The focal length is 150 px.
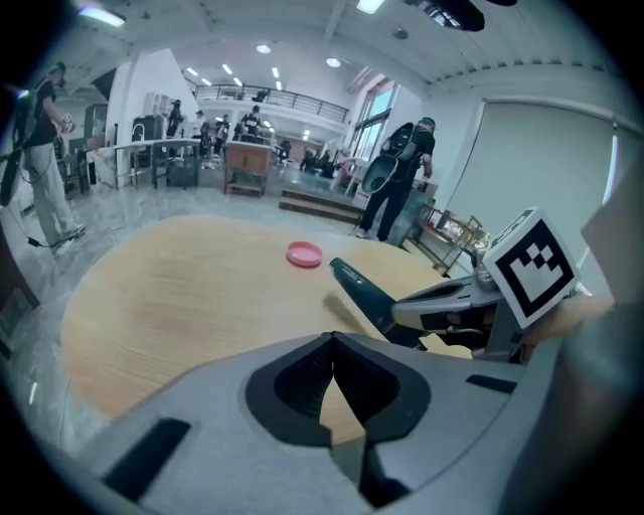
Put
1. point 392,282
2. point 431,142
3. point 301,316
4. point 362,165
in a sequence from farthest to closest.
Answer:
point 362,165
point 431,142
point 392,282
point 301,316

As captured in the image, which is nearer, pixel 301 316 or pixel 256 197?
pixel 301 316

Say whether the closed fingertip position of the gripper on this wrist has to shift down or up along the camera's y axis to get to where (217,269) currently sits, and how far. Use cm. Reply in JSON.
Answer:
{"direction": "up", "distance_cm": 3.2}

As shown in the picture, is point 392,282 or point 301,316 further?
point 392,282

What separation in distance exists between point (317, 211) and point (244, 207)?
971mm

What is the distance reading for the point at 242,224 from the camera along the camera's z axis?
39.1 centimetres

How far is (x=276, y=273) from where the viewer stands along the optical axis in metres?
0.284

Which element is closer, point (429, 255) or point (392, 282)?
point (392, 282)

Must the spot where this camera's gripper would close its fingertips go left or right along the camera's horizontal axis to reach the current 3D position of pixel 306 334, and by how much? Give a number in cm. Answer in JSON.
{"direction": "left", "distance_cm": 3.8}

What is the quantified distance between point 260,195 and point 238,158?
64.1cm

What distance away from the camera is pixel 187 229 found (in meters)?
0.300

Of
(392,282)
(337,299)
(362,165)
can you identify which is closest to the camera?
(337,299)

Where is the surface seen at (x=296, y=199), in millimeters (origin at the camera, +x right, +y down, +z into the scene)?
(-464, -868, 2167)

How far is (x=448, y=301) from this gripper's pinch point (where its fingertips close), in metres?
0.116

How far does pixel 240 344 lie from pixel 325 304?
145 millimetres

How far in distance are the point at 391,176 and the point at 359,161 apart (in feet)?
4.866

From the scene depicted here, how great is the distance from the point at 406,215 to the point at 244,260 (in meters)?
1.924

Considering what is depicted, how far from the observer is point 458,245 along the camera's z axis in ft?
4.467

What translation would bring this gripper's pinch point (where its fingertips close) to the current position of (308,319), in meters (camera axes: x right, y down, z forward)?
(-0.037, 0.041, 0.112)

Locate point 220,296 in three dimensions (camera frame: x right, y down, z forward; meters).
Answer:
(-0.164, 0.060, 0.203)

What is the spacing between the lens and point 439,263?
143.1 cm

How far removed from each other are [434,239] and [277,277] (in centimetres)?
208.3

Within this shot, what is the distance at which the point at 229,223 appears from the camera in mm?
378

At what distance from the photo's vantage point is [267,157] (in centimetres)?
181.0

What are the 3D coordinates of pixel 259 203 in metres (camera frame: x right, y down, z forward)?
(-0.936, -0.742, 1.922)

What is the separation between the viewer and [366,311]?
8.44 inches

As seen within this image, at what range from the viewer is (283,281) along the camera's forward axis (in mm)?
273
